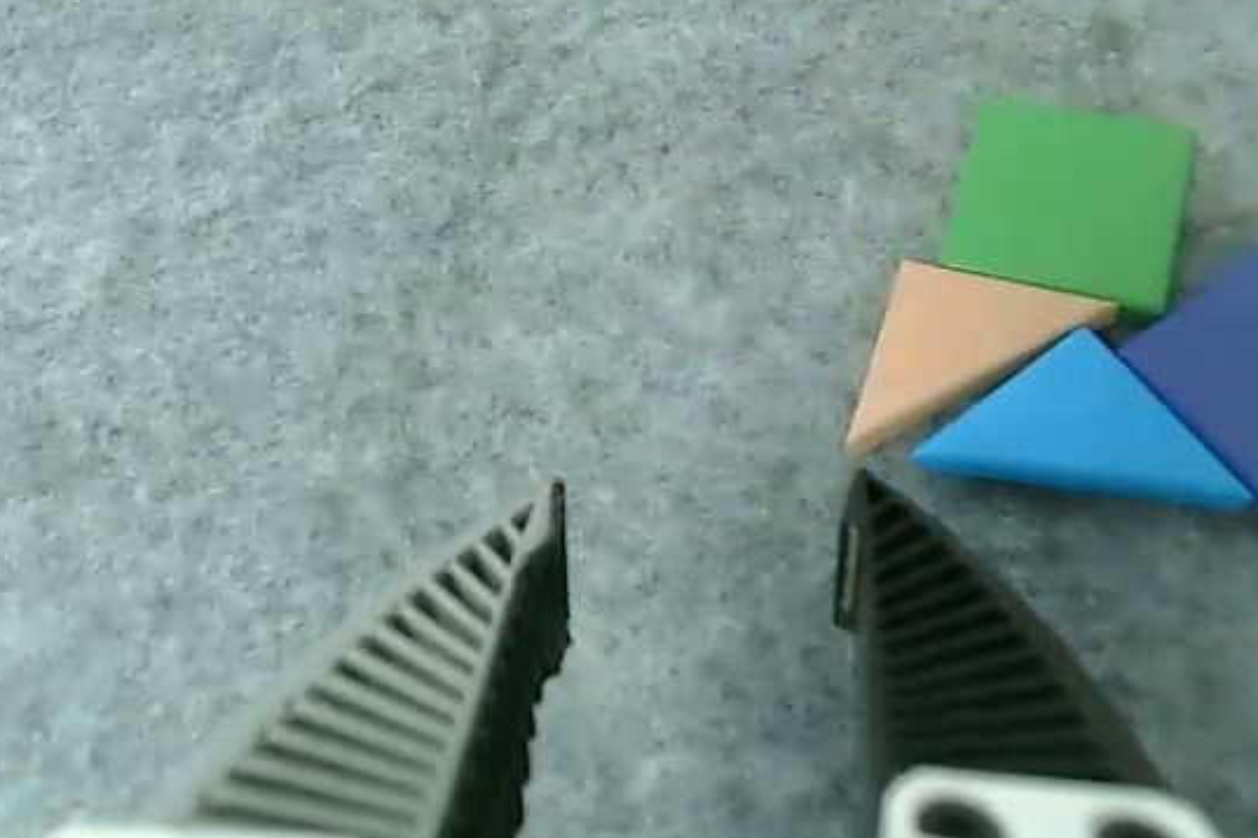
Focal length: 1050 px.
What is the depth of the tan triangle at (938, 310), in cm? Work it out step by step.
Real size ~ 2.3 cm
Edges: (908, 260), (985, 388)
Size in the image = sqrt((985 - 908)**2 + (388 - 260)**2) = 149 px
Distance = focal length * real size / size in the image = 1050 * 2.3 / 149 = 16.2 cm
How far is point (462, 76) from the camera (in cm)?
21.4
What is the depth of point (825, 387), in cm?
17.1
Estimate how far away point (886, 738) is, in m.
0.09
